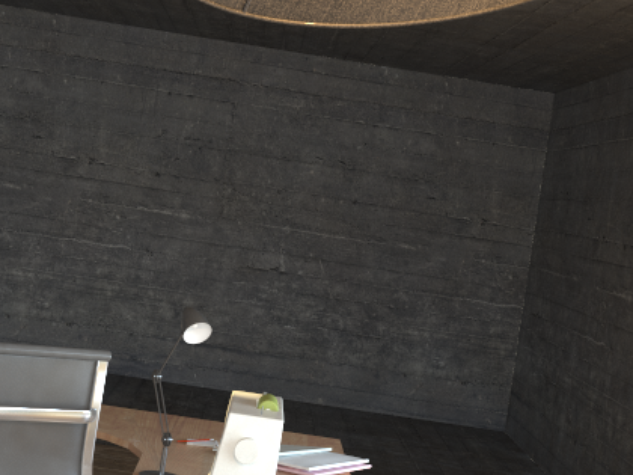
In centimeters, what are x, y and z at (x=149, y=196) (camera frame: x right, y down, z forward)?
(-125, -31, 1002)

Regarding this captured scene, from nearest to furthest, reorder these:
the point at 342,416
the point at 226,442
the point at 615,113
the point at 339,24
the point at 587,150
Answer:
the point at 339,24, the point at 226,442, the point at 615,113, the point at 587,150, the point at 342,416

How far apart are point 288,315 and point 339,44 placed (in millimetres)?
2193

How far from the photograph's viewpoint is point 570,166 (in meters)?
9.22

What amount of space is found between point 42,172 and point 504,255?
11.6ft

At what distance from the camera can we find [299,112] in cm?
1004

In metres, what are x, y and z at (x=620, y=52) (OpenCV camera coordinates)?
(1.70, -1.04, 7.38)

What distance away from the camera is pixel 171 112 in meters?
10.00

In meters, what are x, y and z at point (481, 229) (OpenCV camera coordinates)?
(1.26, -0.06, 10.12)

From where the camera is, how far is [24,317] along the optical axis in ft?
32.9

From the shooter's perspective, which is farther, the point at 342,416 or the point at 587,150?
the point at 342,416

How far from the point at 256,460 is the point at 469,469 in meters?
5.92

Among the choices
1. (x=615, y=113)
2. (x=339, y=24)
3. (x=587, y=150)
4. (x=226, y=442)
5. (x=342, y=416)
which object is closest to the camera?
(x=339, y=24)

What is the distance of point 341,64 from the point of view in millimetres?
10037

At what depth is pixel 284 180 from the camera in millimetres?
10050

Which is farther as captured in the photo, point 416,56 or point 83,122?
point 83,122

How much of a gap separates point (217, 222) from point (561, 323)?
274 cm

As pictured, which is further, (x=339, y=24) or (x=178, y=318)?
(x=178, y=318)

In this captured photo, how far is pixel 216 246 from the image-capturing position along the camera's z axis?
1005cm

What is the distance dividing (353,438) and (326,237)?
1.78 meters

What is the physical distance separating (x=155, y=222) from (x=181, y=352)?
0.99m

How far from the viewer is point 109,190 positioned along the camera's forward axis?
10007 mm

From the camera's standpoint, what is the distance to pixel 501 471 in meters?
8.52
